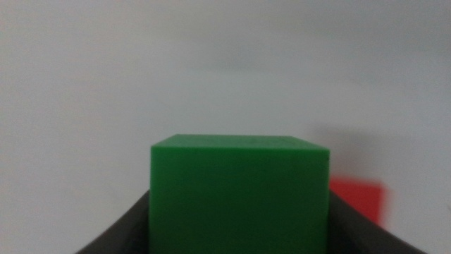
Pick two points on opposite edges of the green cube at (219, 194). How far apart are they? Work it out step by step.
Physical size ≈ 5.4 cm
Endpoints: (150, 194), (328, 194)
Apparent size = 328 - 150 = 178 px
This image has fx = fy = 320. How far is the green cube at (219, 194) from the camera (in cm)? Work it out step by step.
Depth = focal length · physical size / apparent size = 320 · 5.4 / 178 = 9.7 cm
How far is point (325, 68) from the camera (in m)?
0.280
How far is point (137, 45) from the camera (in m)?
0.270
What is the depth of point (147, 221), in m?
0.092
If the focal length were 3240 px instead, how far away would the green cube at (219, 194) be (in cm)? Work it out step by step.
Depth = focal length · physical size / apparent size = 3240 · 5.4 / 178 = 98.3 cm
